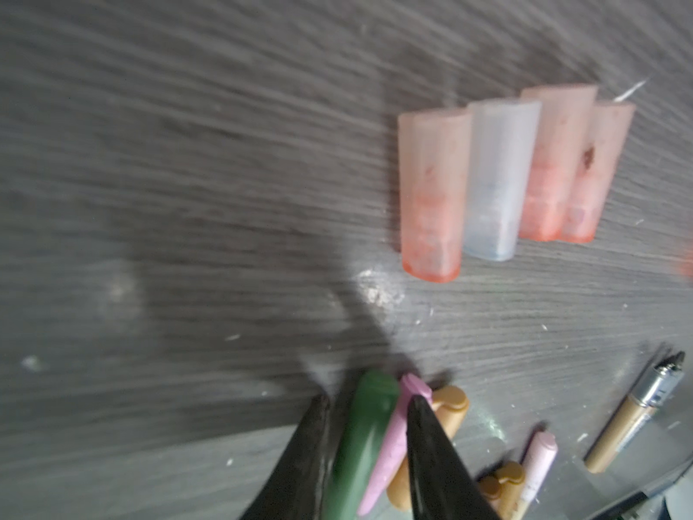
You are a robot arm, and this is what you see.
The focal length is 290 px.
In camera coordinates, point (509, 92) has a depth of 0.07 metres.
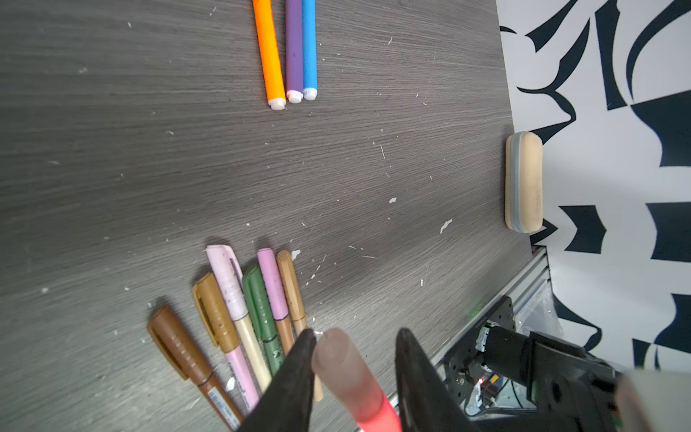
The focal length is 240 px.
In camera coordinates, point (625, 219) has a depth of 0.45 metres.
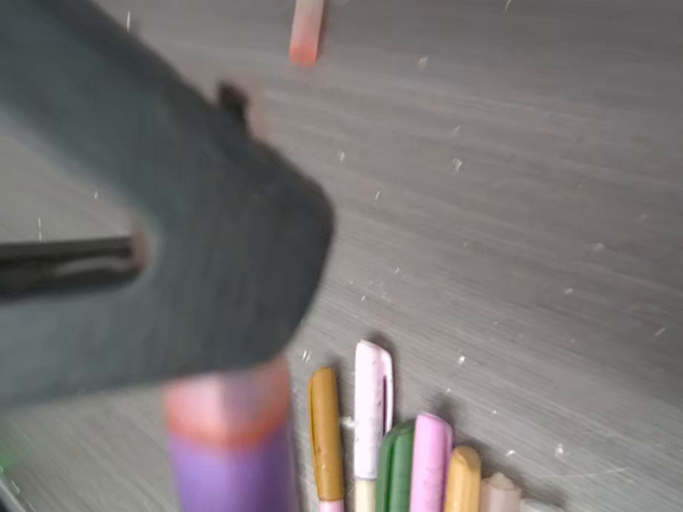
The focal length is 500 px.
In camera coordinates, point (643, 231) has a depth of 0.20 metres.
